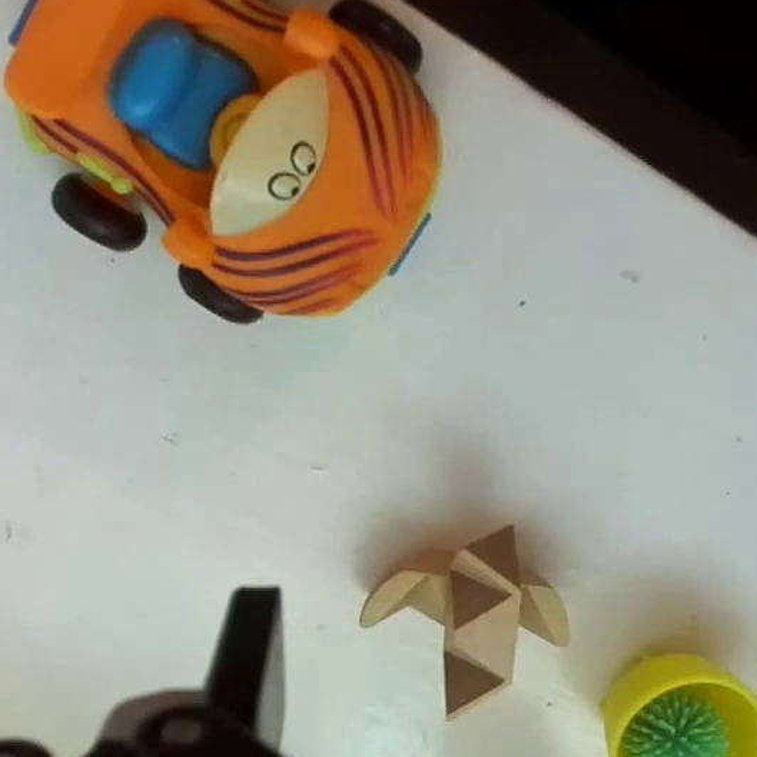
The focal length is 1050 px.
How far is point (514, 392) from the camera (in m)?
0.351
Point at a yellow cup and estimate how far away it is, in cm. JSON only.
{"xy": [746, 736], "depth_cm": 36.5}
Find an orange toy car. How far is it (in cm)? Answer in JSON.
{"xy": [252, 146], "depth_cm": 25.9}
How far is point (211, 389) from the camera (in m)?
0.343
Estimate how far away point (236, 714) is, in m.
0.123
